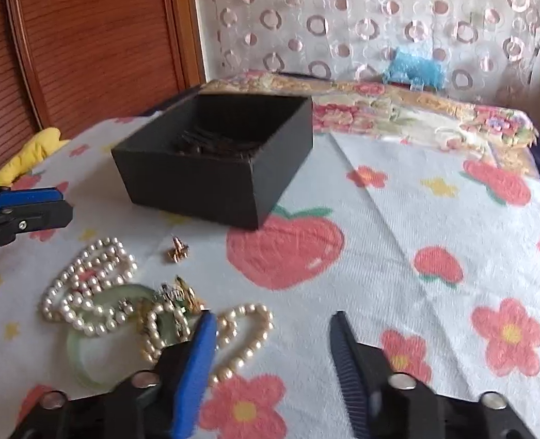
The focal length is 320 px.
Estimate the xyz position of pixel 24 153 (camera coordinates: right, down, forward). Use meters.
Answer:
(-0.540, -0.156, 0.536)

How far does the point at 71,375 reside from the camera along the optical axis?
142 mm

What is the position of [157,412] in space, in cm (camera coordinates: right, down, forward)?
(-2.7, 4.6, 6.3)

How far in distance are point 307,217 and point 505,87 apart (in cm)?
204.7

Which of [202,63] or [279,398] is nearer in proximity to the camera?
[279,398]

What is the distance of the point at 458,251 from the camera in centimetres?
19.0

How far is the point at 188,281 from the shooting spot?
0.193 meters

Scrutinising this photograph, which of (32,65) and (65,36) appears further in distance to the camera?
(65,36)

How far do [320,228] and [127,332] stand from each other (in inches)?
5.67

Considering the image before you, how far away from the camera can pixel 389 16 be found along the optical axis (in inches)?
61.48

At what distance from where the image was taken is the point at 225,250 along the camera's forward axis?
21.1 centimetres

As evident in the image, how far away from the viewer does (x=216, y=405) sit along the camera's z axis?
131 mm

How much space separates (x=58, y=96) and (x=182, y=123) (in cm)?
80.9

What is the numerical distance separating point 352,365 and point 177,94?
1402mm

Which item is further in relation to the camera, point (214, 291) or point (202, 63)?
point (202, 63)

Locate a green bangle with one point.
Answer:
(89, 358)

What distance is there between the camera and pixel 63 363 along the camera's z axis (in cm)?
14.8

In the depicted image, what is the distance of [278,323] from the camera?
0.165 m
